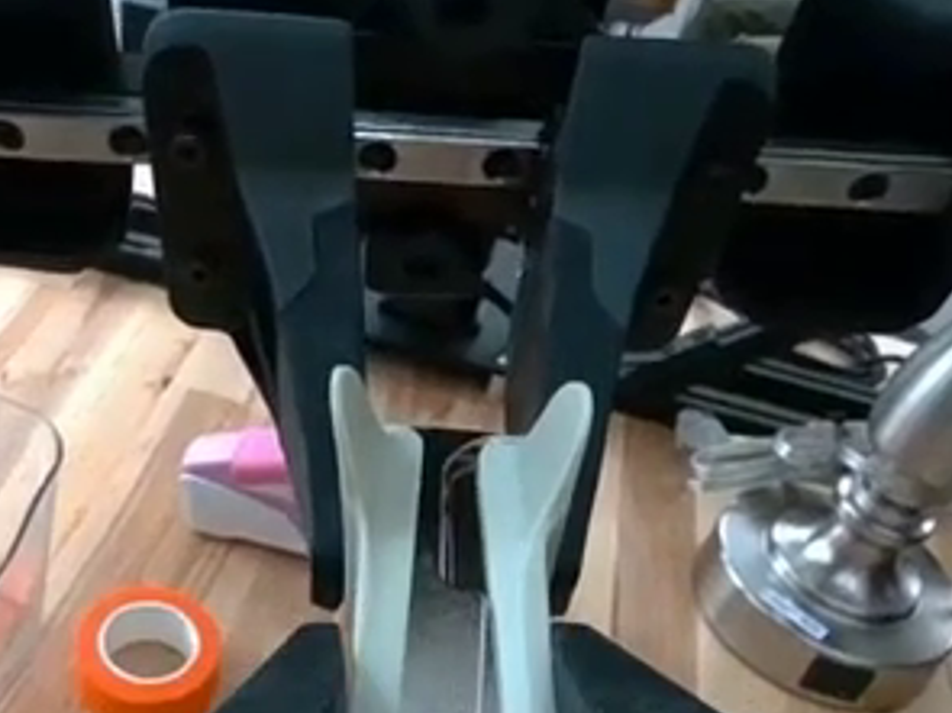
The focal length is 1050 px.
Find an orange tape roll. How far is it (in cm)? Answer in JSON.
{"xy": [150, 637], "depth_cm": 45.5}
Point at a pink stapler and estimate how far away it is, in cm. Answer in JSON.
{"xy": [233, 488], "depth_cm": 50.1}
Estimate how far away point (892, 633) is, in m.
0.49
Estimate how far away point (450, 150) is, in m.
0.17
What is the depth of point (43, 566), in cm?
49.2
